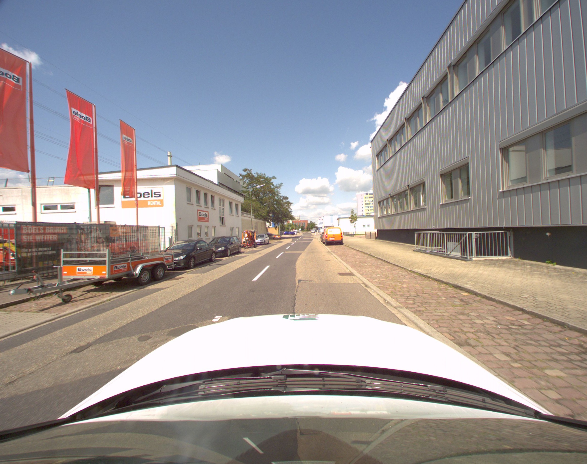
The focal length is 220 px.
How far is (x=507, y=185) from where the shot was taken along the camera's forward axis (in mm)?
7948

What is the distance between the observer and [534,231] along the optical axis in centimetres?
727

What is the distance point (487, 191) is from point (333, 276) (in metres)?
7.11

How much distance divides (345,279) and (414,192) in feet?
37.3

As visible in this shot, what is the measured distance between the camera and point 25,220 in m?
16.1

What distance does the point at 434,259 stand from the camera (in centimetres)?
913

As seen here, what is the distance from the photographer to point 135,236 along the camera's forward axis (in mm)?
12206

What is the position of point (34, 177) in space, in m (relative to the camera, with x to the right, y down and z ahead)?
(-9.78, -1.96, 8.18)

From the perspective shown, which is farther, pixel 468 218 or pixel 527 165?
pixel 468 218

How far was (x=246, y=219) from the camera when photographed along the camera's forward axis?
33.3 metres

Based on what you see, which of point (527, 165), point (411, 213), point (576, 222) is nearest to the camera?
point (576, 222)

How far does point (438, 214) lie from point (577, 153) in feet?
21.3

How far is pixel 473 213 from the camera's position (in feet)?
31.2

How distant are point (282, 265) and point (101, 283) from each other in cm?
637

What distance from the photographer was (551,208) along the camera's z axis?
21.0 feet

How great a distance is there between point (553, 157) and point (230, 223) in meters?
25.0

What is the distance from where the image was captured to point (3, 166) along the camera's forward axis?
7.59 metres

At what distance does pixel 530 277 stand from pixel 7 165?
16.6 m

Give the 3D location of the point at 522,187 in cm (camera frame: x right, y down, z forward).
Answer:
(742, -140, 724)

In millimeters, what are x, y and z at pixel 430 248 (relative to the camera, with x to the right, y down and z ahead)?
(7871, 1050, 13042)

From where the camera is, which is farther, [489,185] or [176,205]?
[176,205]

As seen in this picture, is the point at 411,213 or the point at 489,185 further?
the point at 411,213

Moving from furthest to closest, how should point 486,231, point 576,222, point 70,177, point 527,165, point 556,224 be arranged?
1. point 70,177
2. point 486,231
3. point 527,165
4. point 556,224
5. point 576,222
